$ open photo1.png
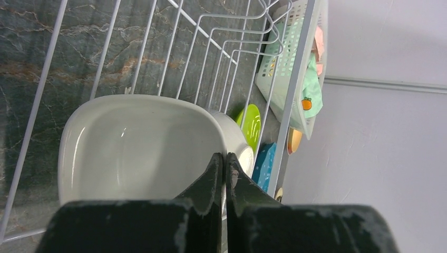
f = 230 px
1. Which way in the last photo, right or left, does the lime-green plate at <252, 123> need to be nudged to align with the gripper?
left
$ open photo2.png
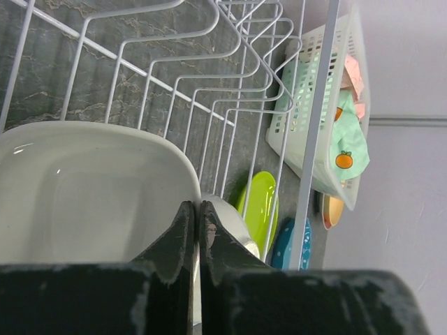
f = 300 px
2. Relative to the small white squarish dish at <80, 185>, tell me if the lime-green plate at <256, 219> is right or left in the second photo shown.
right
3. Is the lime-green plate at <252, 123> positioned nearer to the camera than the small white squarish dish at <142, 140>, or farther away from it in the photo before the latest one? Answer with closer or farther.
farther
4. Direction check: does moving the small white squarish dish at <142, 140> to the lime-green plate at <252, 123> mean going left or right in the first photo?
right
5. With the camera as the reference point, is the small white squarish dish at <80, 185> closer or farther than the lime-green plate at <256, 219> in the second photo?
closer
